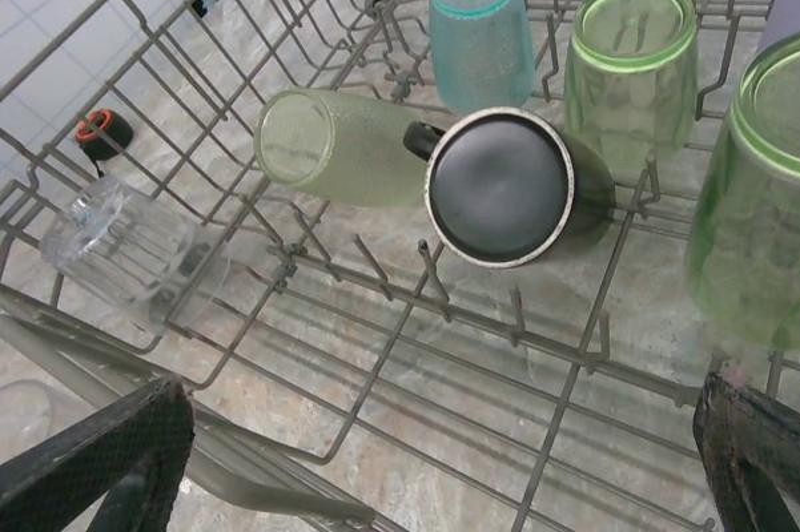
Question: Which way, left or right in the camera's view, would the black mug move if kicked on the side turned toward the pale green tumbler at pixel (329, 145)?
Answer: right

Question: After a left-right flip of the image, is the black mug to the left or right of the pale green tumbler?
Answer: left

